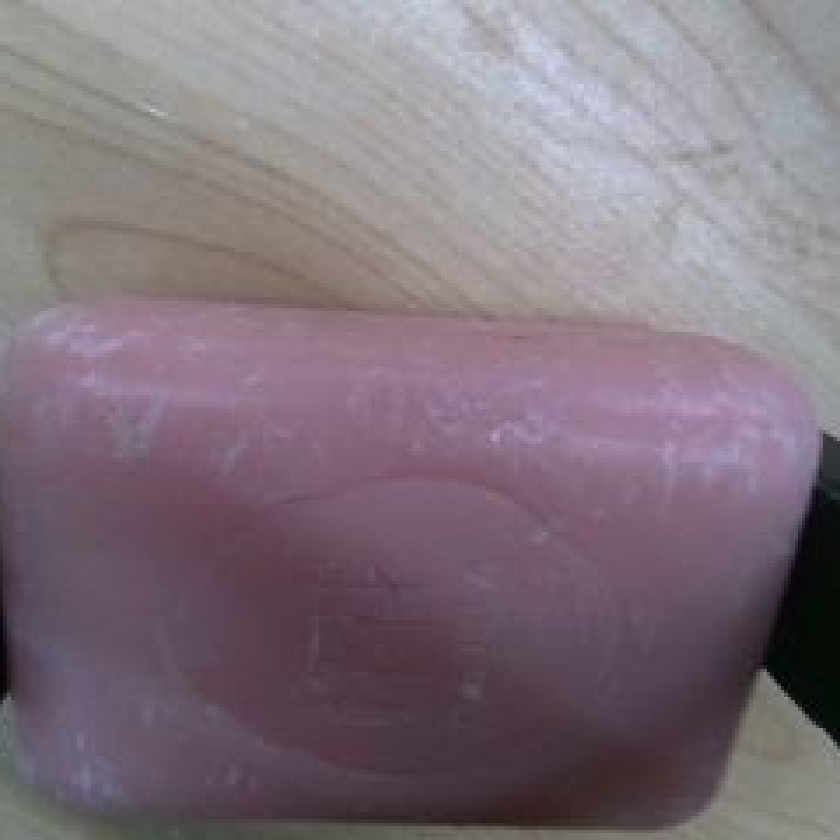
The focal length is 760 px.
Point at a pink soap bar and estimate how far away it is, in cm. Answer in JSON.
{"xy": [400, 540], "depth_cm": 6.4}
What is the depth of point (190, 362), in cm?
6.2
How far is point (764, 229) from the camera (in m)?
0.09
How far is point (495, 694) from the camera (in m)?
0.07
